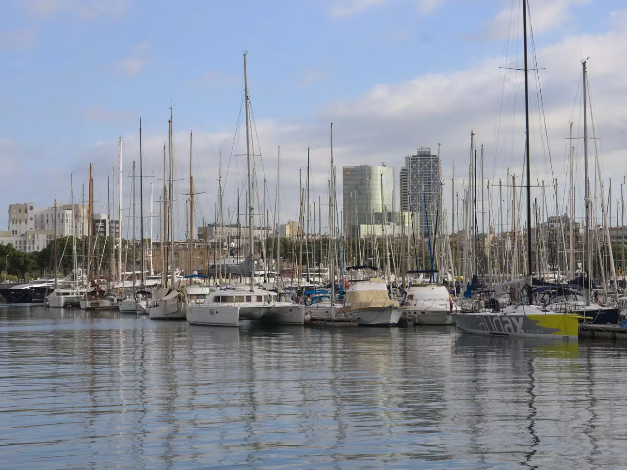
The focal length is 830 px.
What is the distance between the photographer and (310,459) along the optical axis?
1534cm

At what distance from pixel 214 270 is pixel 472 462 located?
66551 mm

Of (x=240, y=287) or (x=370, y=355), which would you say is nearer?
(x=370, y=355)

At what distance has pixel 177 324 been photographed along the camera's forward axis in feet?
206

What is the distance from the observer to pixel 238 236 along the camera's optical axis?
75.9 m

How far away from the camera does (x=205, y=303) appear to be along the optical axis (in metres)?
59.4

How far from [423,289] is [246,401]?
1452 inches

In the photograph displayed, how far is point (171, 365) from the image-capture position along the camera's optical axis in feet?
107

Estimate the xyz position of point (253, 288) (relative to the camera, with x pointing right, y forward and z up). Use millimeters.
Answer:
(-4145, 57821, -3702)

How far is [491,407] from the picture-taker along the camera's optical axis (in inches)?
821

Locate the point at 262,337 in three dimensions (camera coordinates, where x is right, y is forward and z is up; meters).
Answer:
(-2.90, 47.28, -5.82)

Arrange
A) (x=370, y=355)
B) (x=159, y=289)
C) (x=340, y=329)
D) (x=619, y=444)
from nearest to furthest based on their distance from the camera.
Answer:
(x=619, y=444), (x=370, y=355), (x=340, y=329), (x=159, y=289)

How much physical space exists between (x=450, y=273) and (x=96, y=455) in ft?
188

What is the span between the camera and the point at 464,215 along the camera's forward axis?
7140 cm

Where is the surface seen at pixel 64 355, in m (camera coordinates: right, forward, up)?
(-11.03, 37.46, -5.35)

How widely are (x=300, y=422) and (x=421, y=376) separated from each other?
9442 mm

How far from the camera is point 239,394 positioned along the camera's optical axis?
23639 mm

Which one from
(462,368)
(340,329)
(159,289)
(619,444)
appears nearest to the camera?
(619,444)

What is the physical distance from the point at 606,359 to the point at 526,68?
17516 mm

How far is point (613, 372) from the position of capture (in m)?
28.0

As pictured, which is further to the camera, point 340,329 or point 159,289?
point 159,289

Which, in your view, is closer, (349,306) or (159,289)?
(349,306)

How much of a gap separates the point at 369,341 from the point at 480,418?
2440 cm
